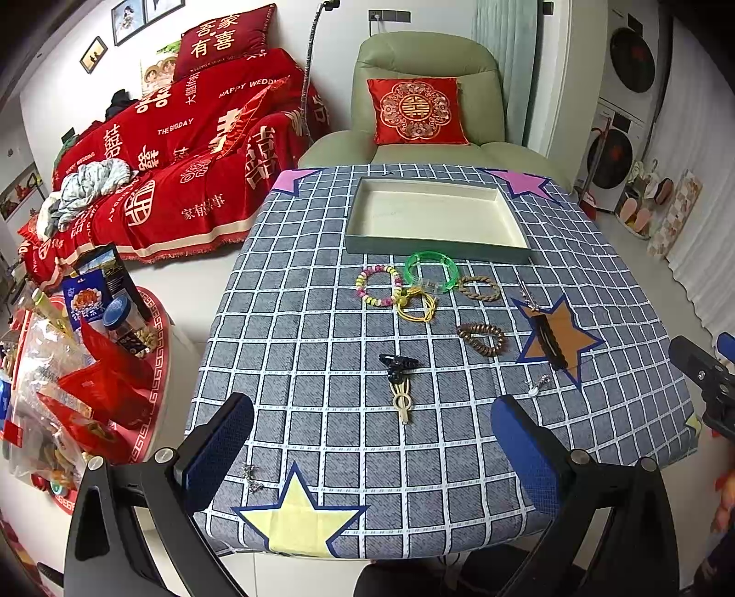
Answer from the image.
The camera is separated from the spot at (265, 109) by 0.877 metres.
The distance from the camera to the spot at (345, 71) is 1.250 metres.
From where the picture was taken, the spot at (532, 253) is about 0.426 metres away.
